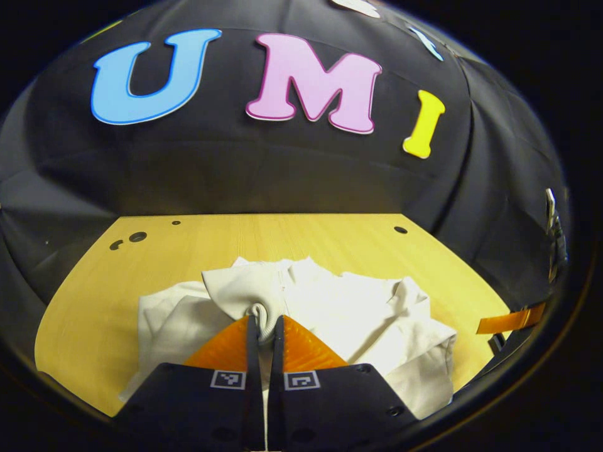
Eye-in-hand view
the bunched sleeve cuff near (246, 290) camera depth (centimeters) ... 15
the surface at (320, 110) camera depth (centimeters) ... 42
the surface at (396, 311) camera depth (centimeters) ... 31
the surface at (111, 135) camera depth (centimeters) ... 28
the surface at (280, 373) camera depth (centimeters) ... 6
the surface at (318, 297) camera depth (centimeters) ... 33
